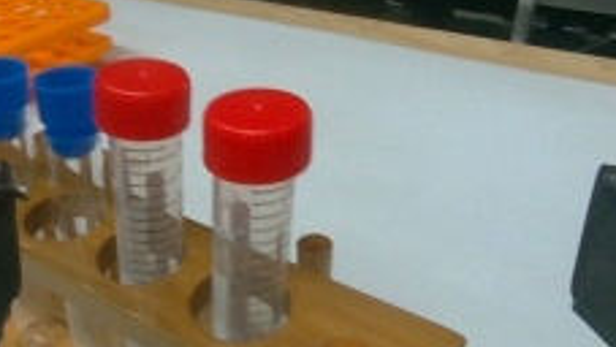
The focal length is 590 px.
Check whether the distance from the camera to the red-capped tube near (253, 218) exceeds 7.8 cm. Yes.
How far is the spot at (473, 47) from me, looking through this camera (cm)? Roughly 51.8 cm.
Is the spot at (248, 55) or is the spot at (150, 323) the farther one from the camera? The spot at (248, 55).
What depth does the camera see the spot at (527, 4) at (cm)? Roughly 164.8 cm.
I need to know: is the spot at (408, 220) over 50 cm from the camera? No.
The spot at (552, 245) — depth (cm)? Roughly 28.2 cm.
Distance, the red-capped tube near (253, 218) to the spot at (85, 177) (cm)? Roughly 5.7 cm.
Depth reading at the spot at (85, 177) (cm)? Roughly 14.6 cm.
